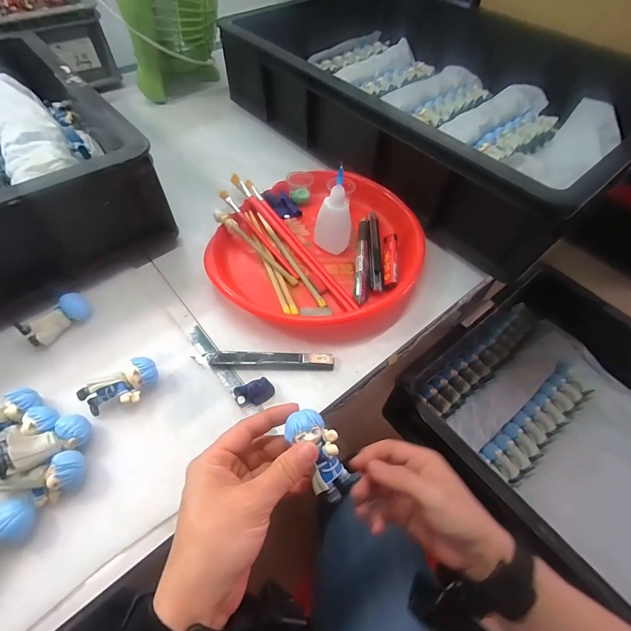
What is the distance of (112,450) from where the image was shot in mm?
298

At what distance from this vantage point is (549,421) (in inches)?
22.44

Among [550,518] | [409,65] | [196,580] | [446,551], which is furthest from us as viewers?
[409,65]

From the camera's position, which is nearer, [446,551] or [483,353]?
[446,551]

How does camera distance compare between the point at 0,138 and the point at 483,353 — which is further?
the point at 483,353

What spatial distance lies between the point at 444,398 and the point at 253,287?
0.379 meters

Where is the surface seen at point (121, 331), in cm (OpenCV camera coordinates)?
(-20.5, 1.7, 36.8)

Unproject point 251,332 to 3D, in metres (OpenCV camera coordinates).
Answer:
(-0.069, 0.018, 0.376)

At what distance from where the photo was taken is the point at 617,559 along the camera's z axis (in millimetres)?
470

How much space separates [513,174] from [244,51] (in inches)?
17.78

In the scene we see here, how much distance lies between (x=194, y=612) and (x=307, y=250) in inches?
13.44

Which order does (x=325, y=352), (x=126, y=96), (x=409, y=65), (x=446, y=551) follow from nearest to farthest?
1. (x=446, y=551)
2. (x=325, y=352)
3. (x=126, y=96)
4. (x=409, y=65)

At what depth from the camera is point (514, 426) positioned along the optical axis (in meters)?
0.563

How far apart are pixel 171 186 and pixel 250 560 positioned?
470 millimetres

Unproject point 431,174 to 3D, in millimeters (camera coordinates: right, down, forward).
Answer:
(132, -162, 399)

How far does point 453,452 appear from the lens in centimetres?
45.5

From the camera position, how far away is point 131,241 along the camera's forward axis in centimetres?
41.3

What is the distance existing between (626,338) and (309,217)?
564 mm

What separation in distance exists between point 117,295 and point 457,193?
0.399 metres

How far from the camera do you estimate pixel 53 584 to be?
0.249 m

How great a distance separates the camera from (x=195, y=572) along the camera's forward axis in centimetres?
18.1

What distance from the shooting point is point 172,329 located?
0.370m

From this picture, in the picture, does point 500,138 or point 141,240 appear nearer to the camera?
point 141,240
